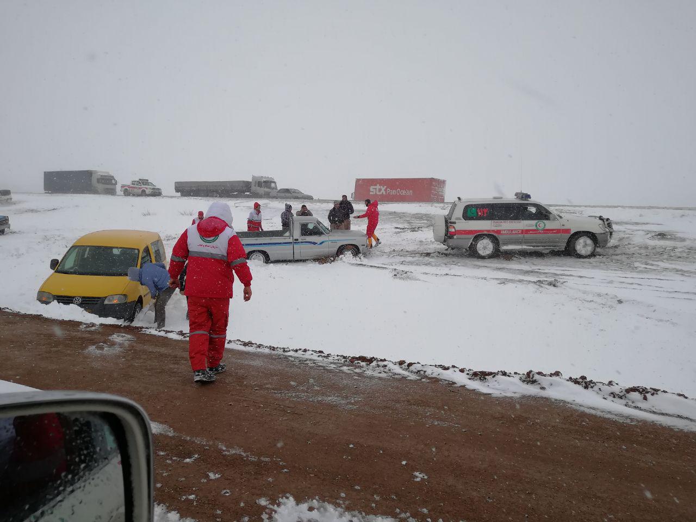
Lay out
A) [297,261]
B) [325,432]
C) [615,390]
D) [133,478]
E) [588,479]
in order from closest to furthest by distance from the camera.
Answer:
1. [133,478]
2. [588,479]
3. [325,432]
4. [615,390]
5. [297,261]

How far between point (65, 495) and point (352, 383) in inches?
155

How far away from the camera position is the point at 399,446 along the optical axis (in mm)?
3273

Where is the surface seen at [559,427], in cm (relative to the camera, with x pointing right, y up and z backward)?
(198, -155, -371)

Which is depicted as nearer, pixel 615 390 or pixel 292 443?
pixel 292 443

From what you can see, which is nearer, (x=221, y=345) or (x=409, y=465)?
(x=409, y=465)

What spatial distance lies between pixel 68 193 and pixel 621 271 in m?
43.8

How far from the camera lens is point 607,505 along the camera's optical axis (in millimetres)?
2623

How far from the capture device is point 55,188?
42125mm

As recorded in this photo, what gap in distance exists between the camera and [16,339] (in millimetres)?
5824

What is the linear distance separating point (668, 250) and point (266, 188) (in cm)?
2879

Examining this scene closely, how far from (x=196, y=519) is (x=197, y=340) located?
2.33 meters

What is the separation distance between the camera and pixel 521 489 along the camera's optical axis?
9.06ft

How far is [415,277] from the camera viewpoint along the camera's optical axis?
11.2 m

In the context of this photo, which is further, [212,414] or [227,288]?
[227,288]

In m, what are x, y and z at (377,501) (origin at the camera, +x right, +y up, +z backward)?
(0.19, -1.58, -2.61)

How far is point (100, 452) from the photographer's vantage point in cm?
116

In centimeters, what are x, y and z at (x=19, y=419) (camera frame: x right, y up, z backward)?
(-80, -39, -97)

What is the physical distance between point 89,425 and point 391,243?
16409mm

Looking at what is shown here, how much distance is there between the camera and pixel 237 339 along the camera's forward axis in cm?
735

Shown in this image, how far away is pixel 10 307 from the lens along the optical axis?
8.18 metres

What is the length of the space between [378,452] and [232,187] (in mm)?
35039

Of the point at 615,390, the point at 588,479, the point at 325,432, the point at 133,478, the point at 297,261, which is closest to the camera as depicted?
the point at 133,478
